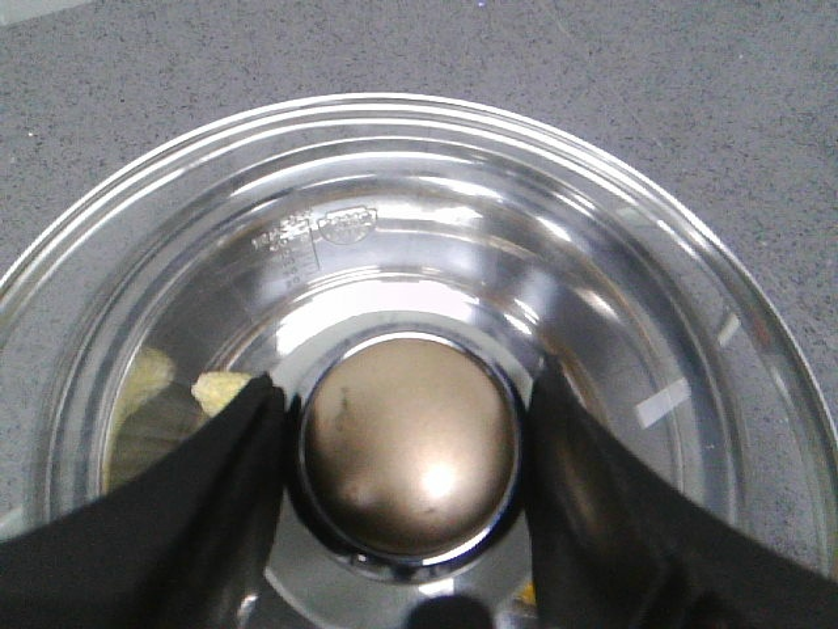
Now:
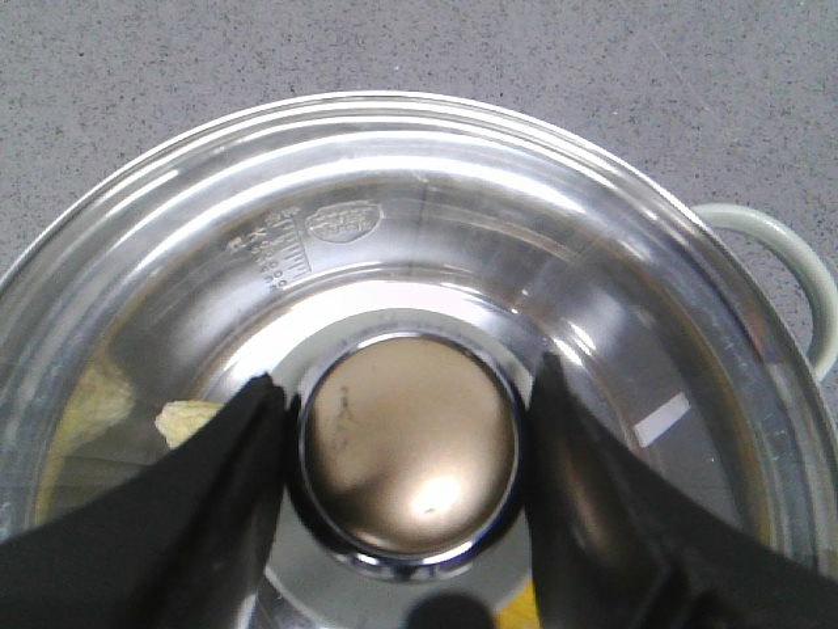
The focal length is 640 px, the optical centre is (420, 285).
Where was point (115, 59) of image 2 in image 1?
[146, 105]
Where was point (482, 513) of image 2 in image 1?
moved
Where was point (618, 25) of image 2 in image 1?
[580, 76]
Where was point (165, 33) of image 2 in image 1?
[189, 83]
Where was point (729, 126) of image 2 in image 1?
[676, 159]
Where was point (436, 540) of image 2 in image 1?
moved
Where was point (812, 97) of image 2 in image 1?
[749, 135]
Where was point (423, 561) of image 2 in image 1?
moved
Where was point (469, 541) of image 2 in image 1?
moved
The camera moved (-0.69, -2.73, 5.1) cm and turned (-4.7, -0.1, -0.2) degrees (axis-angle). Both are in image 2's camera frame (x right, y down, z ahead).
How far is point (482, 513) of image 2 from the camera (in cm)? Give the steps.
In image 1: it moved, so can't triangulate
Estimated depth ≈ 10.8 cm
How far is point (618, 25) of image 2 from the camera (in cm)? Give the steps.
In image 1: (580, 76)
Lens distortion: small
With the camera's turn undone = (580, 76) rotated by (4.7, 0.1, 0.2) degrees = (587, 17)
Parallax in x = 587 - 618 = -31 px
Pixels from centre = 587 - 420 = 167 px
Depth = (focal length · move right - pixels from centre · move ahead) / parallax = (640 · (-0.69) - 167 · 5.1) / (-31) = (-441.6 - 851.7) / (-31) = -1293.3 / (-31) = 41.7 cm
